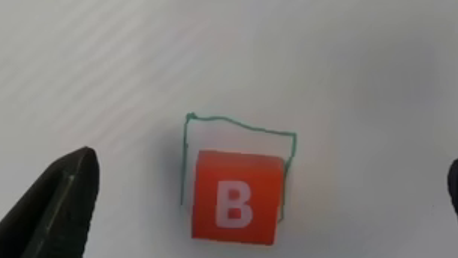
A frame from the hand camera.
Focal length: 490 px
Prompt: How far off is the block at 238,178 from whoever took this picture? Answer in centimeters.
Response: 16.7 centimeters

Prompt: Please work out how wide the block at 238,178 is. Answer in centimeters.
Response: 3.0 centimeters

